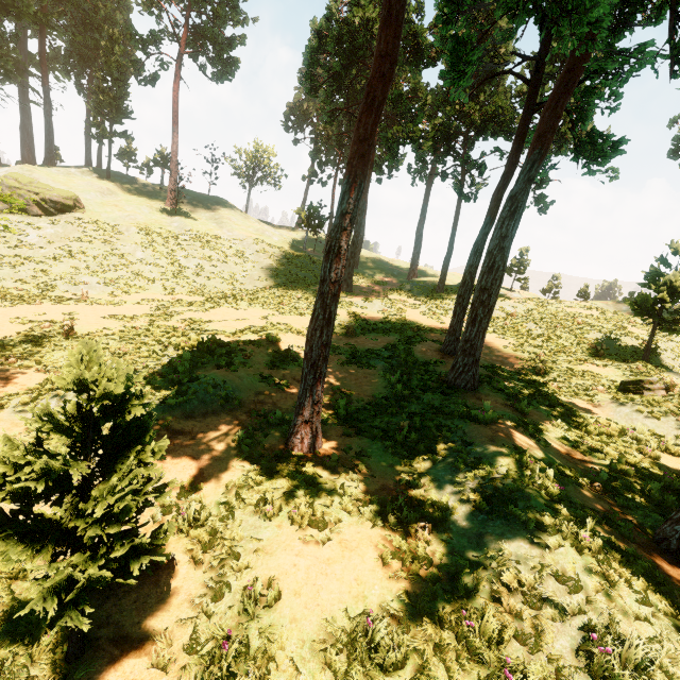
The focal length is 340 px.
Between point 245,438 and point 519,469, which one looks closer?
point 519,469

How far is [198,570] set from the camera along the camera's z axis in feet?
16.8

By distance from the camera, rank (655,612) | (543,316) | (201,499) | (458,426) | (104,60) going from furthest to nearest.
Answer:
(104,60)
(543,316)
(458,426)
(201,499)
(655,612)

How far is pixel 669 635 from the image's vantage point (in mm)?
4168

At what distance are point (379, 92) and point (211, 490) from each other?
8.31 metres

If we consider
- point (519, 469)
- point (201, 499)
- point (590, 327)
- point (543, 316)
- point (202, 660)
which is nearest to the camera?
point (202, 660)

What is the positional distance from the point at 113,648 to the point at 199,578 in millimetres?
1140

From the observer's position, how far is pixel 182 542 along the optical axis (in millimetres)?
5559

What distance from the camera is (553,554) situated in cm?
502

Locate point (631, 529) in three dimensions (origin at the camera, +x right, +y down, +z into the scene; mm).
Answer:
(5211, 3388, 6074)

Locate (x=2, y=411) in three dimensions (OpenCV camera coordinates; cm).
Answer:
(-936, 199, 943)

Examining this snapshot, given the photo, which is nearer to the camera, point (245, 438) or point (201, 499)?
point (201, 499)

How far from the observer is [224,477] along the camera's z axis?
23.0 ft

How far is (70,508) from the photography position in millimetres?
4320

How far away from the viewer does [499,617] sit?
4367 millimetres

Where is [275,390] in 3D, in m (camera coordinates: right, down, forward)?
(-2.14, 1.68, 11.30)

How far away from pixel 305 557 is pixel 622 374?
57.4ft

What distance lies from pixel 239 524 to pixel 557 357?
18.4 m

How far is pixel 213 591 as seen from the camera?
15.7 ft

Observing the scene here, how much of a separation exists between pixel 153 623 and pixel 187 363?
25.1ft

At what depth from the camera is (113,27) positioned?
157 ft

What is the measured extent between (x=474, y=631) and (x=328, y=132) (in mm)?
51626
